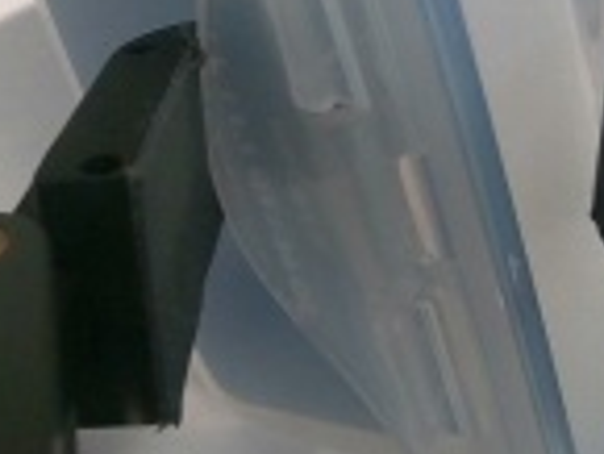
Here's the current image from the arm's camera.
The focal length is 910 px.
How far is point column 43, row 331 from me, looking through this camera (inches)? 2.6 inches
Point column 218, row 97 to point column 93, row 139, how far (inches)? 1.2 inches
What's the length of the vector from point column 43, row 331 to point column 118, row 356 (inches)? 0.7 inches
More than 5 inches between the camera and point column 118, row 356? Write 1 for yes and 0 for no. 0
